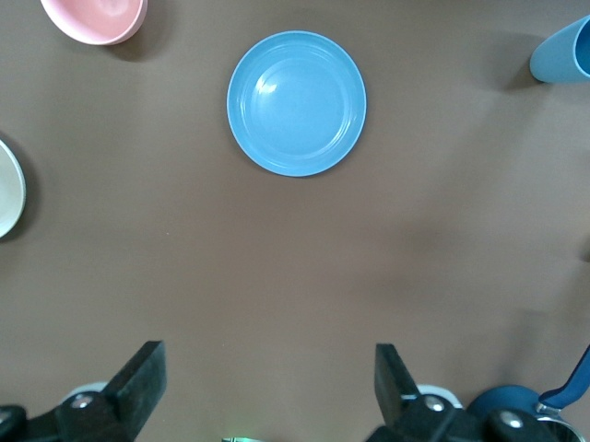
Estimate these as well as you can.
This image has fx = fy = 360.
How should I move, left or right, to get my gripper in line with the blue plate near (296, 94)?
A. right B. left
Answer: A
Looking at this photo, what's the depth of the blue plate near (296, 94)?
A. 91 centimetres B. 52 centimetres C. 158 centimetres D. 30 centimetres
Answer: B
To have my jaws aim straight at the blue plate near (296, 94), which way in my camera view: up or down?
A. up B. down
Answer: A
